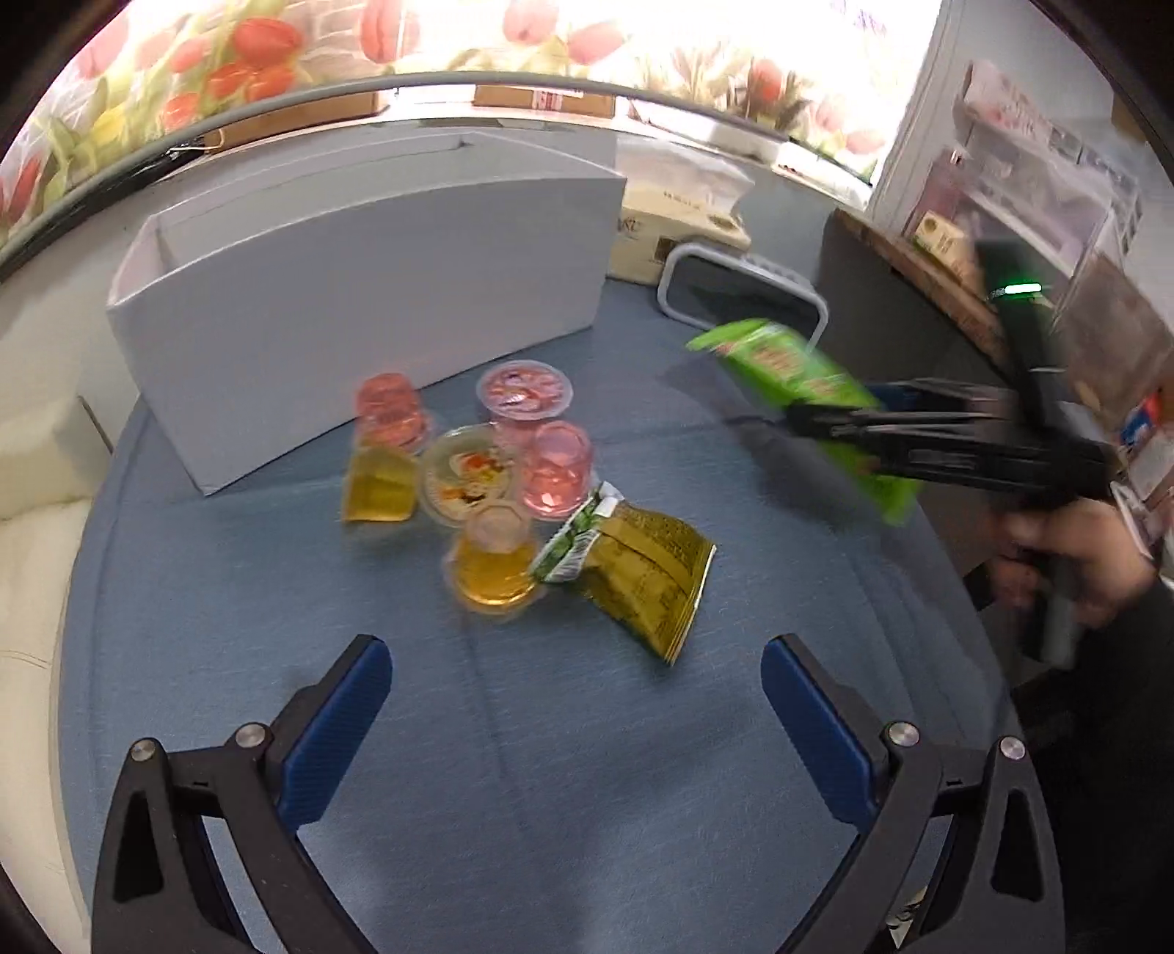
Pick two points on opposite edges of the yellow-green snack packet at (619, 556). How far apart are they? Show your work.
Actual size ≈ 6.7 cm
Edge pixels: (568, 522), (697, 608)
Size in the image = sqrt((697 - 568)^2 + (608 - 522)^2) = 155 px
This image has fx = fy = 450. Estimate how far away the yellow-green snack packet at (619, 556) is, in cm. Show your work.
Distance from the camera = focal length * actual size / size in the image = 450 * 6.7 / 155 = 19.5 cm
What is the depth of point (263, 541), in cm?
17.4
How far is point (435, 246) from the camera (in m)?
0.184
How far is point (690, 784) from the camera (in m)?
0.149
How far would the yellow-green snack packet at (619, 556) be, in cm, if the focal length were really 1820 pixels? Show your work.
Distance from the camera = focal length * actual size / size in the image = 1820 * 6.7 / 155 = 78.7 cm
